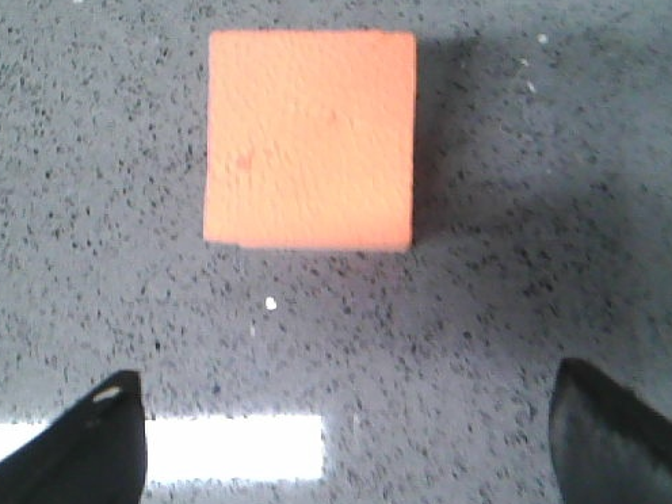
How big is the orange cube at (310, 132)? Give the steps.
Physical size ≈ 6.2 cm
Edges: (307, 247), (313, 32)
Size in the image = sqrt((313 - 307)^2 + (247 - 32)^2) = 215 px
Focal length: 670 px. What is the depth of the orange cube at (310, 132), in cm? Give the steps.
Depth = focal length * physical size / size in the image = 670 * 6.2 / 215 = 19.3 cm
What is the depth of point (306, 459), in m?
0.242
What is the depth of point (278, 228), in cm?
18.7
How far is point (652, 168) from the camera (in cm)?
24.5
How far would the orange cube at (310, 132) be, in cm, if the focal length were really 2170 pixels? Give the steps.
Depth = focal length * physical size / size in the image = 2170 * 6.2 / 215 = 62.6 cm
